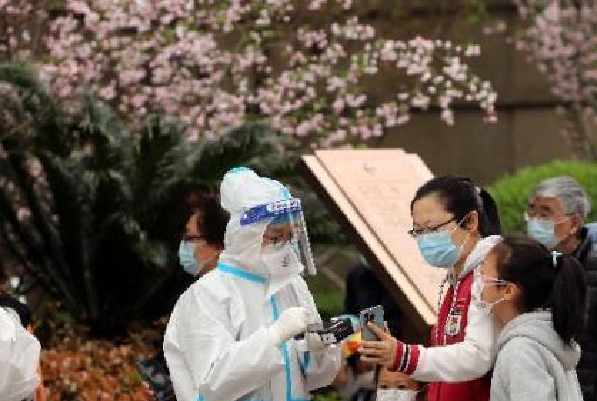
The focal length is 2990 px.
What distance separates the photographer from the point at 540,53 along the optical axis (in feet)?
96.2

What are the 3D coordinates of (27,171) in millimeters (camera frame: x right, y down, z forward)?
(-1844, -195, 20382)

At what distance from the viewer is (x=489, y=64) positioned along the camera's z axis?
31.2m

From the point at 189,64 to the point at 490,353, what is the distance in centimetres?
1184

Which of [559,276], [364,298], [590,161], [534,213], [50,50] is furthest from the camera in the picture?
[590,161]

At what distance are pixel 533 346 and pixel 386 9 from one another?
20.2 meters

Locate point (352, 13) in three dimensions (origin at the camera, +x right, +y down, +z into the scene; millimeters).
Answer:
(494, -1727, 27600)

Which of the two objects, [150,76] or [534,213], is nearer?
[534,213]

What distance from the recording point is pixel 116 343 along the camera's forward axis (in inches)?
777

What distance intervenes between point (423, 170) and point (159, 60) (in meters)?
6.68

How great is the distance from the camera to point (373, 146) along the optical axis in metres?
28.6

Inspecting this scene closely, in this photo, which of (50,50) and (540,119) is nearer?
(50,50)

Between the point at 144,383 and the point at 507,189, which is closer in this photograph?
the point at 144,383

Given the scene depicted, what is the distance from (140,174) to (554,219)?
7.58 m

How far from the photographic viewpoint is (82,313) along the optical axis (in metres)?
20.2

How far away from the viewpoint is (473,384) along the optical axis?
10.6 m

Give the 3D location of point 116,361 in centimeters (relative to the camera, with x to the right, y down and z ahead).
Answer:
(-112, 99, 1832)

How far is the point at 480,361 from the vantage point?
10.2 meters

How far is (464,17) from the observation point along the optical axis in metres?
30.6

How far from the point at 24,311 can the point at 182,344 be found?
2.38 meters

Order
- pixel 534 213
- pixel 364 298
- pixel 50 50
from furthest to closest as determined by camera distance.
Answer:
pixel 50 50 > pixel 364 298 > pixel 534 213

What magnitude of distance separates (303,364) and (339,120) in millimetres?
11876

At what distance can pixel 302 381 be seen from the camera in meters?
11.1
